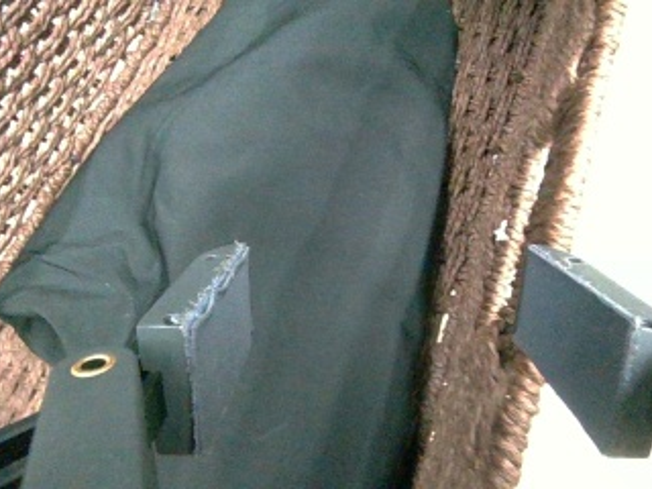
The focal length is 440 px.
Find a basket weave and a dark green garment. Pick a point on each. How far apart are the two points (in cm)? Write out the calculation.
Basket weave: pixel (35, 68), depth ≈ 23.3 cm
Dark green garment: pixel (276, 149), depth ≈ 20.4 cm
Difference in the image plane ≈ 14.2 cm
Depth difference = 23.3 - 20.4 = 2.9 cm
Distance = √(difference in the image plane² + depth difference²) = √(14.2² + 2.9²) = 14.5 cm
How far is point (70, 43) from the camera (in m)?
0.248
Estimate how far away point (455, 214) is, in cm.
24.7
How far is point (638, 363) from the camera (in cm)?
6.8
